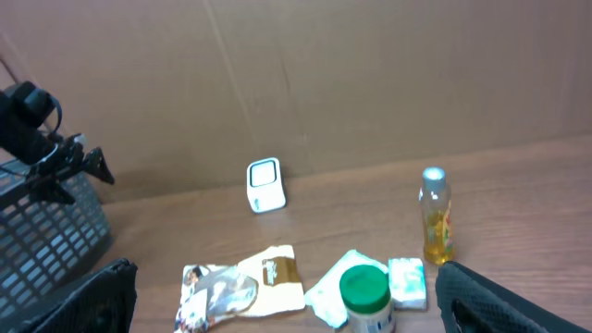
gripper advance needed to reach the green-lidded jar at (364,290): 0.212m
the green-lidded jar at (364,290) L/R of the jaws: Right
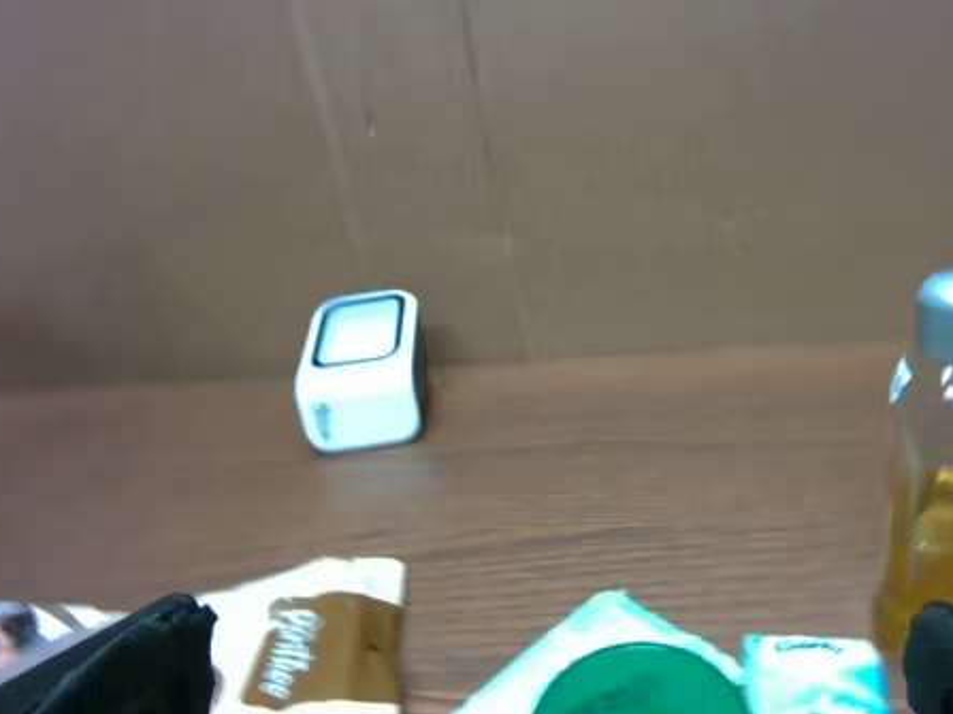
gripper advance needed to reach the green-lidded jar at (640,706): 0.065m
the packet at (817,678) L/R of the jaws: Right
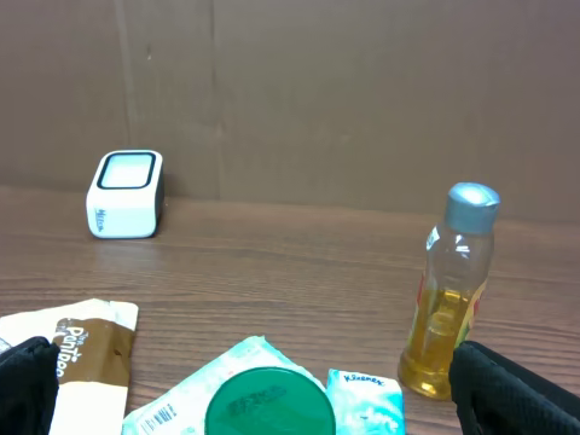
gripper advance needed to reach the green-lidded jar at (268,402): 0.063m
the packet at (365,396) L/R of the jaws: Right
